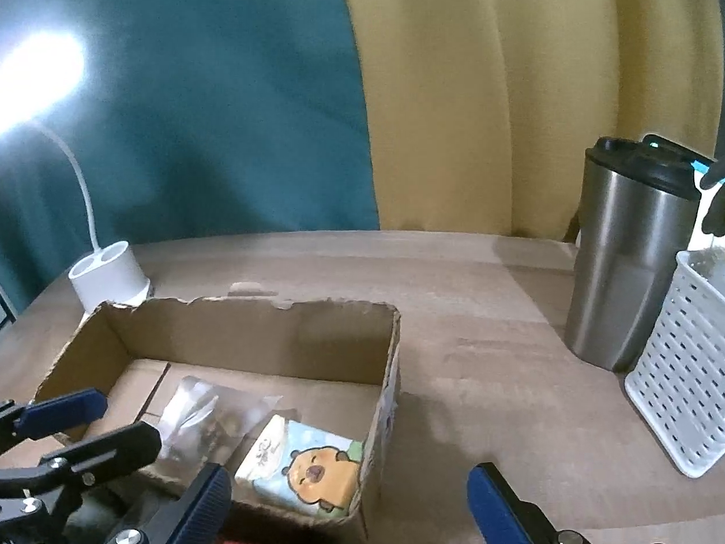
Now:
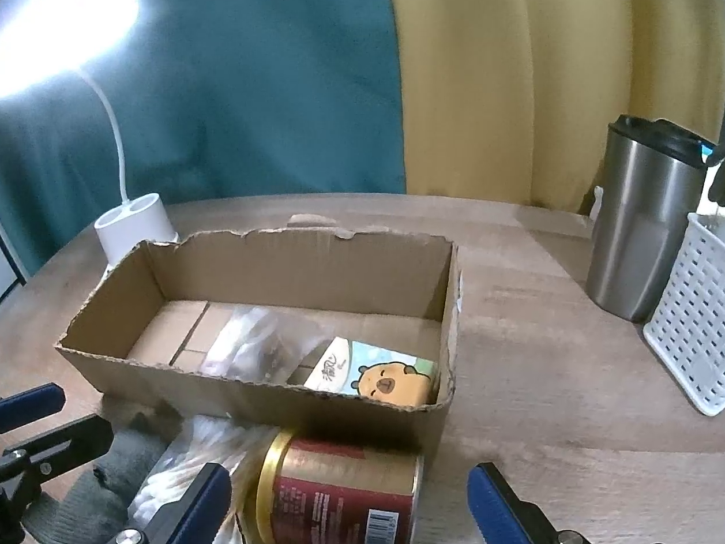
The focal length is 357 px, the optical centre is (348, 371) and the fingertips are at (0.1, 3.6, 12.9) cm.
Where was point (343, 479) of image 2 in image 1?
out of view
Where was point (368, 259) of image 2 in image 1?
[308, 328]
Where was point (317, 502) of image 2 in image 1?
out of view
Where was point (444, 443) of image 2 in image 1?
[379, 529]
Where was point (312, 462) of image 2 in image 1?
out of view
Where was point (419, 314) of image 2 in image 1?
[366, 381]
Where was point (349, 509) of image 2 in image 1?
out of view
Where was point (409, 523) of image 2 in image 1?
out of view
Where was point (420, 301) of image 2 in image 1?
[364, 370]
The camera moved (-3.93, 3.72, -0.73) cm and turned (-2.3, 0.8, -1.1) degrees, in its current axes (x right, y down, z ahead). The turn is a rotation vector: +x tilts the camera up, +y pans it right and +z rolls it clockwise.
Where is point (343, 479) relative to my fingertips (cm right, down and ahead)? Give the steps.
Same point in image 1: out of view, so can't triangulate
Depth by eye ≈ 12.9 cm
Right of the camera = (x − centre x) × depth / focal length = (343 − 348) × 12.9 / 357 = -0.2 cm
Down from the camera = (y − centre y) × depth / focal length = (479 − 371) × 12.9 / 357 = 3.9 cm
From the fingertips = (right, down, depth) − fingertips = (-0.2, 3.9, 12.9) − (0.1, 3.6, 12.9) = (-0.3, 0.3, 0.0) cm
Between the fingers? yes
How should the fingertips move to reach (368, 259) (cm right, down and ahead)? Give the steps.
Same point in image 1: (308, 328)
Lens distortion: small
With the camera's turn undone = (308, 328) rotated by (2.3, -0.8, 1.1) degrees = (304, 312)
Shift in x = 304 − 368 = -64 px
Pixels from centre = 304 − 348 = -44 px
Depth = (focal length × move right − pixels from centre × move ahead) / shift = (357 × (-3.93) − (-44) × (-0.73)) / (-64) = (-1403.01 − 32.12) / (-64) = -1435.13 / (-64) = 22.4 cm
Right of the camera ≈ 1.3 cm
Down from the camera ≈ -7.3 cm
From the fingertips = (right, down, depth) − fingertips = (1.3, -7.3, 22.4) − (0.1, 3.6, 12.9) = (1.2, -10.9, 9.5) cm
Between the fingers? no
